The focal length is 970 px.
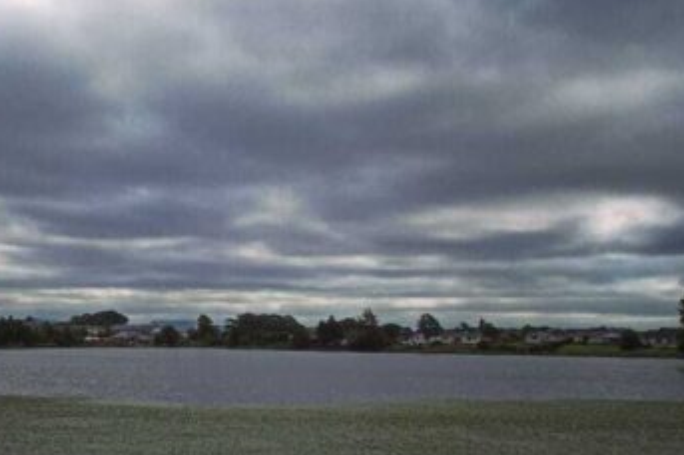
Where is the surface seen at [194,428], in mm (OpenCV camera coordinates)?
(-4112, 5594, 26778)

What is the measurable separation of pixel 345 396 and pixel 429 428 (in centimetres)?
1694

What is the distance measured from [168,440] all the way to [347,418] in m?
9.06

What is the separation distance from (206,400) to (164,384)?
46.3ft

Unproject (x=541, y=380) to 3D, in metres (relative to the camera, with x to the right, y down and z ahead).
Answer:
(13.30, 10.25, 65.73)

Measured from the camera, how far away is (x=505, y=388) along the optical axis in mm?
53842

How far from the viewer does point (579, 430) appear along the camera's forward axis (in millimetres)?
28665

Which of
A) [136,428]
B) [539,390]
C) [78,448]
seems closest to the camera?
[78,448]

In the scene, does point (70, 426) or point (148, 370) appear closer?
point (70, 426)

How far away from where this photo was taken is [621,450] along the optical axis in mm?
23741

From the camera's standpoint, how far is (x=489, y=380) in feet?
214

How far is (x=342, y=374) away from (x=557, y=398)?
30.9m

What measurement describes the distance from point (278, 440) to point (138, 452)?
4161mm

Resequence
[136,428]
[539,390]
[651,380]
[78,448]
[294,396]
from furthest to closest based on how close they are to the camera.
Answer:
[651,380]
[539,390]
[294,396]
[136,428]
[78,448]

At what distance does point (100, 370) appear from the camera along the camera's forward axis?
74.6 metres

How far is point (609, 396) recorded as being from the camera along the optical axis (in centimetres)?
4768

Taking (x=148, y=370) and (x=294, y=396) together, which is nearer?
(x=294, y=396)

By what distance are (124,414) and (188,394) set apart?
12476mm

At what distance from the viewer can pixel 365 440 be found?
24.6 metres

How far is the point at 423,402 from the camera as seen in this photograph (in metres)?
40.5

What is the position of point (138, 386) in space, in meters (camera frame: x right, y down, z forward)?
(-10.78, 8.41, 50.82)

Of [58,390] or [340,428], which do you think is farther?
[58,390]

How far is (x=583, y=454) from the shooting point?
22.7 meters
